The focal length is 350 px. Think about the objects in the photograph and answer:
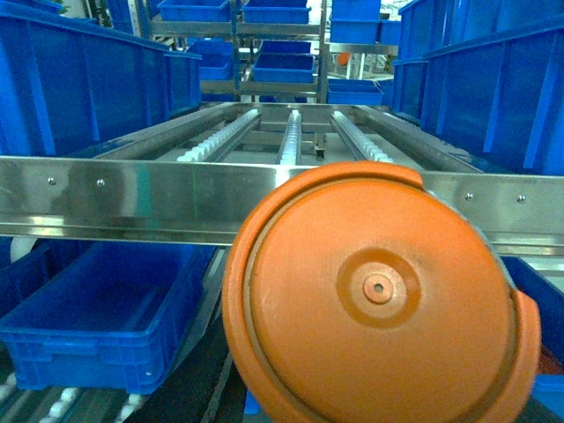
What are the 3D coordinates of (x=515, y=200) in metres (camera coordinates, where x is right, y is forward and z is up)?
(0.246, 0.384, 0.021)

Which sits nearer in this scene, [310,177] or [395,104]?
[310,177]

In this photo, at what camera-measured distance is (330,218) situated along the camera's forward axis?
0.065m

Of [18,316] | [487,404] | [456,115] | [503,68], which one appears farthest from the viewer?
[18,316]

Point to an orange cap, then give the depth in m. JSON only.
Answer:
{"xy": [379, 300], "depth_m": 0.064}

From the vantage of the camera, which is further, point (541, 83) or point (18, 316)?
point (18, 316)

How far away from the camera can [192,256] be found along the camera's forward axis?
101.4cm

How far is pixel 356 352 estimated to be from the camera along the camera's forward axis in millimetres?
65

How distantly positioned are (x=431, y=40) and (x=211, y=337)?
0.997 metres

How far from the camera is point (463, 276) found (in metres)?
0.066

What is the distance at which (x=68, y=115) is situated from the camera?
1.495ft

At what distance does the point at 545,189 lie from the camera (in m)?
0.375

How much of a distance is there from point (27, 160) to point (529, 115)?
54.9 cm

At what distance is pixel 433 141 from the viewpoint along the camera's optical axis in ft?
1.932

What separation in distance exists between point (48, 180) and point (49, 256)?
883 mm

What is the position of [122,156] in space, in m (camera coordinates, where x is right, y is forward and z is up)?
(-0.210, 0.446, 0.080)

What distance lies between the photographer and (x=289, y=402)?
2.47 inches

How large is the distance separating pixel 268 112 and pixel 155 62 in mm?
538
